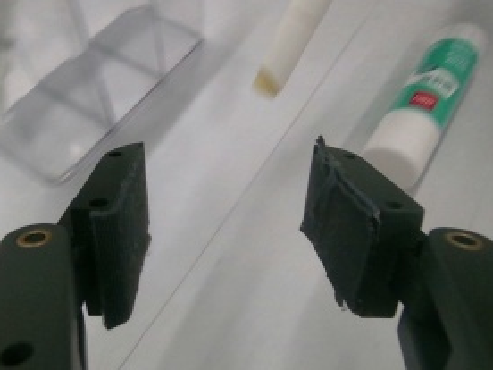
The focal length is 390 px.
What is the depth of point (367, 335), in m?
0.15
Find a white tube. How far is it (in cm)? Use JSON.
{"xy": [401, 147], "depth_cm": 15.7}
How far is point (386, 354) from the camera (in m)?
0.14
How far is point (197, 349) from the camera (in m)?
0.15
